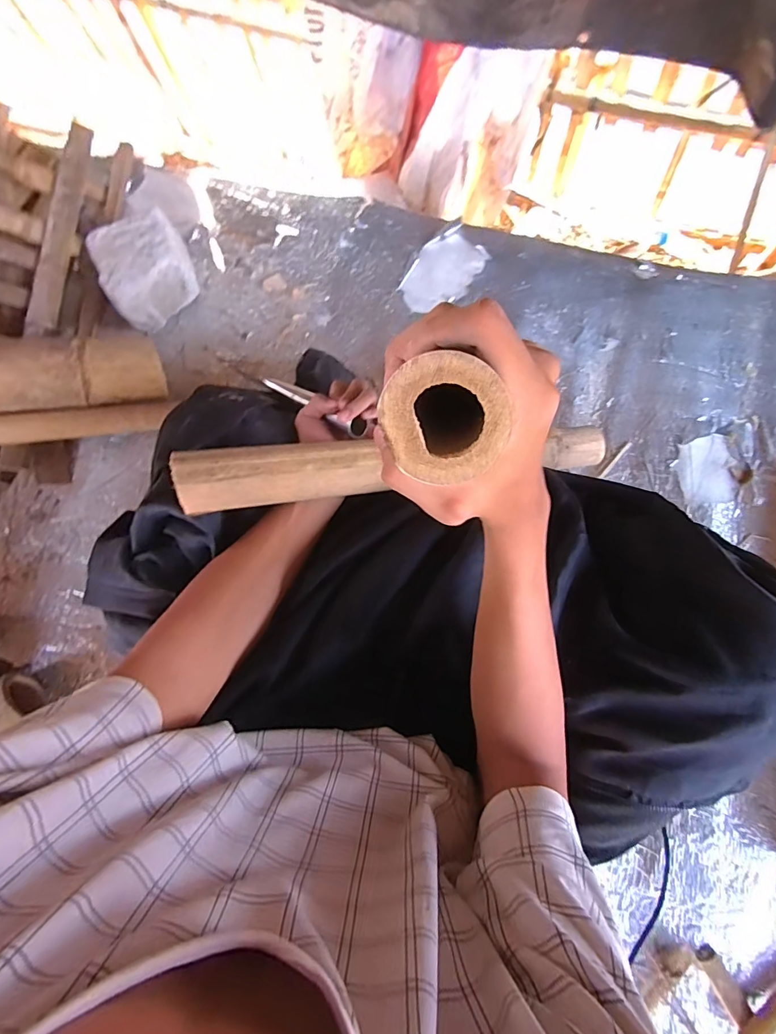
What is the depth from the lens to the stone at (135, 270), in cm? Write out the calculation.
Edge pixels: (113, 221), (159, 331)
True span across the view ≈ 18.2 cm
Span in the image = √((159 - 113)² + (331 - 221)²) = 119 px
Focal length ≈ 450 px
Distance = focal length × true span / span in the image = 450 × 18.2 / 119 = 68.8 cm
